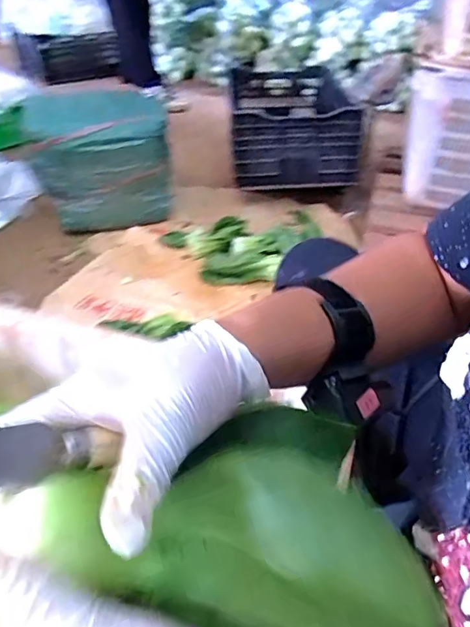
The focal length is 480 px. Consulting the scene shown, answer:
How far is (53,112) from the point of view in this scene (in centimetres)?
131.5

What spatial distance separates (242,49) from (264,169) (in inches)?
59.54

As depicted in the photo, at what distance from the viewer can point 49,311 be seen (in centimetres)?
114.6

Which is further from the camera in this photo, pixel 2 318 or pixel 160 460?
pixel 2 318

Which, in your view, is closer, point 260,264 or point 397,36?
point 260,264

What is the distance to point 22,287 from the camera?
4.045 ft

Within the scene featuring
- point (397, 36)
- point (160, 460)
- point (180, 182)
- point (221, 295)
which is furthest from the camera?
point (397, 36)

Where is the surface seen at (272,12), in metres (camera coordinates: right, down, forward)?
(0.198, -1.522, 2.564)

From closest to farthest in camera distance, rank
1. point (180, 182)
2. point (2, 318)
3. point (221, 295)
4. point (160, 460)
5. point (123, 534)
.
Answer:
point (123, 534) < point (160, 460) < point (2, 318) < point (221, 295) < point (180, 182)

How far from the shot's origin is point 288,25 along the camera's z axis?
2.523 metres

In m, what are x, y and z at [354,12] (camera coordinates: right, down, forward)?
(0.577, -1.435, 2.394)

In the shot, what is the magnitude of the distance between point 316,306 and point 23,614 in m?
0.206

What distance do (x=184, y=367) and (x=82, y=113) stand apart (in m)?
1.292

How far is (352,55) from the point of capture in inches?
94.60

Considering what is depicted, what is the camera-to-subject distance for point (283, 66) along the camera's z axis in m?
2.547

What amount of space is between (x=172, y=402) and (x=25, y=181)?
62.04 inches

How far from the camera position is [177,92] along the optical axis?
8.039 ft

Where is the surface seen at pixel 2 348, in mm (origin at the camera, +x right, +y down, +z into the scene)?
(-285, 45, 612)

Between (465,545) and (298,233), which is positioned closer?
(465,545)

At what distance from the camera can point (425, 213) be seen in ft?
4.215

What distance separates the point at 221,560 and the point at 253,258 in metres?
1.054

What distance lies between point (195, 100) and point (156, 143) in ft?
3.814

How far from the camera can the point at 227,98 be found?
241.4 centimetres
